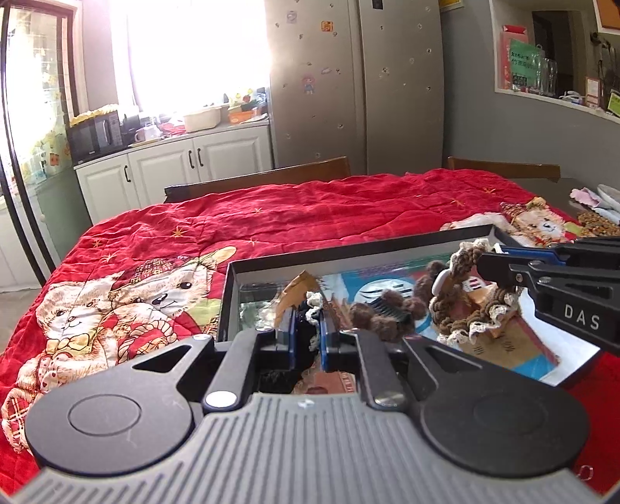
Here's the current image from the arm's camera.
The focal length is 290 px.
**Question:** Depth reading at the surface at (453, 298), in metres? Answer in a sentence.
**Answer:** Looking through the camera, the surface at (453, 298) is about 0.223 m away.

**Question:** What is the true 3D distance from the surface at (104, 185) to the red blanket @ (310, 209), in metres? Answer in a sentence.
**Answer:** In the real scene, the surface at (104, 185) and the red blanket @ (310, 209) are separated by 1.760 m, point to point.

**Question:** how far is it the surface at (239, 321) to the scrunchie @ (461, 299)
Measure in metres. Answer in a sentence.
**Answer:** The actual distance between the surface at (239, 321) and the scrunchie @ (461, 299) is close to 0.206 m.

